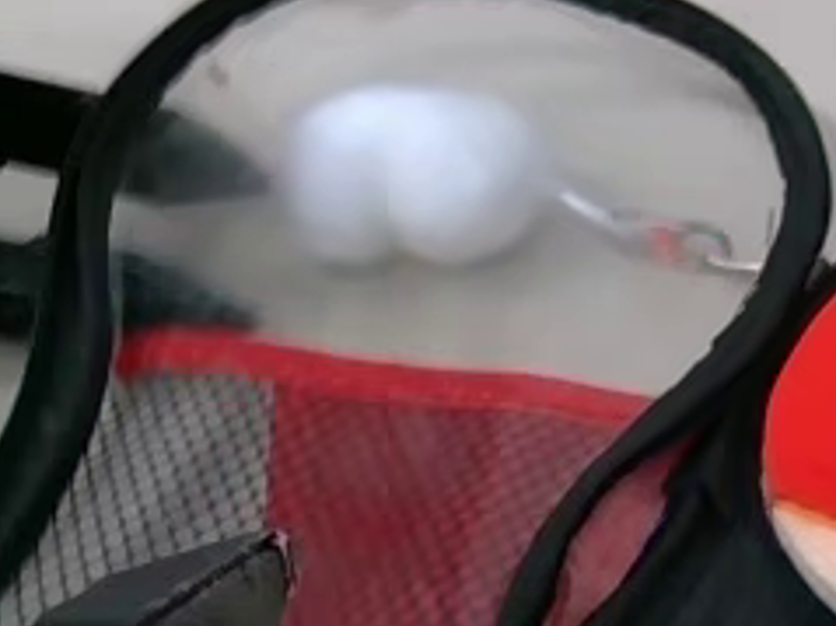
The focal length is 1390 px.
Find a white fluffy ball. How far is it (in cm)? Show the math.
Location: (438, 176)
Edge pixels: (285, 176), (547, 176)
Size in pixels = 547 − 285 = 262 px
Real size ≈ 6.5 cm
Distance = focal length × real size ÷ size in pixels = 1390 × 6.5 ÷ 262 = 34.5 cm
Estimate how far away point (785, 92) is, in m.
0.333
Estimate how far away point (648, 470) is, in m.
0.265
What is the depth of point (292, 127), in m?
0.347
